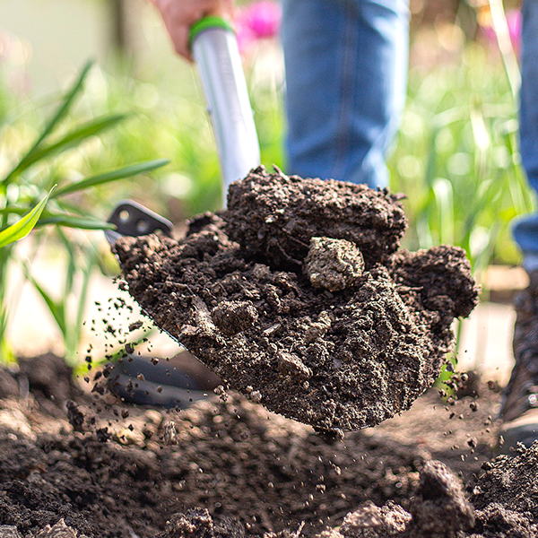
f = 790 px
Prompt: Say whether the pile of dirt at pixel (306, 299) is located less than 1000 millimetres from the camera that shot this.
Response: Yes.

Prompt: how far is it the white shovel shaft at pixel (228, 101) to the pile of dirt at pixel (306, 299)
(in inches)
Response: The distance is about 7.9 inches.

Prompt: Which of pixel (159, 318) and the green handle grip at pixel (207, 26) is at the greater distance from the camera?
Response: The green handle grip at pixel (207, 26), it's more distant.

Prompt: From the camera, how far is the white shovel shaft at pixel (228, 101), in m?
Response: That's 0.671 metres.

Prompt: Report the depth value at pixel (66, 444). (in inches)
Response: Somewhere near 24.3 inches.

